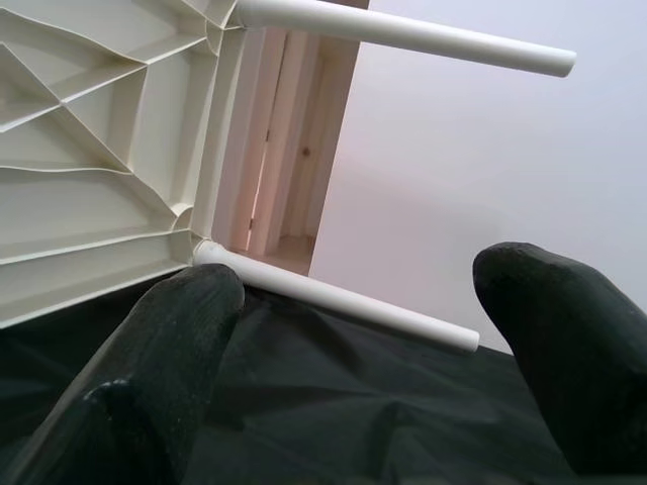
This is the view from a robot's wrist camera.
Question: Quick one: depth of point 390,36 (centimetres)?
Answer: I'd say 42.4 cm.

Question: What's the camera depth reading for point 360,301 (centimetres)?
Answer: 50.8 cm.

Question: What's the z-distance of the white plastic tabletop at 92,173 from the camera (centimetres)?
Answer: 36.1 cm.

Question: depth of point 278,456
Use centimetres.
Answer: Maybe 26.8 cm.

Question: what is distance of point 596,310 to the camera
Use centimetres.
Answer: That's 6.6 cm.

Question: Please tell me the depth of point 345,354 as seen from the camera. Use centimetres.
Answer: The camera is 45.1 cm from point 345,354.

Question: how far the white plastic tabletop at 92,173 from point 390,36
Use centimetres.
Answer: Looks like 32.1 cm.

